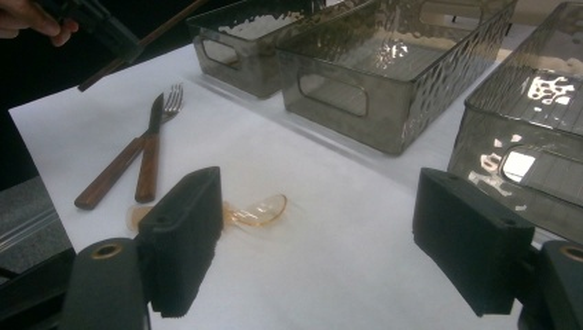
depth at the point at [422, 191] ... 9.5 centimetres
depth at the point at [380, 162] ... 27.6 centimetres
depth at the point at [510, 96] ... 30.7 centimetres
depth at the point at [377, 41] ... 45.5 centimetres
depth at the point at [146, 197] ... 26.3 centimetres
depth at the point at [46, 230] ... 112.0 centimetres
camera range to the point at [531, 69] ... 33.3 centimetres
est. distance the point at [510, 96] to the point at [422, 191] ... 29.3 centimetres
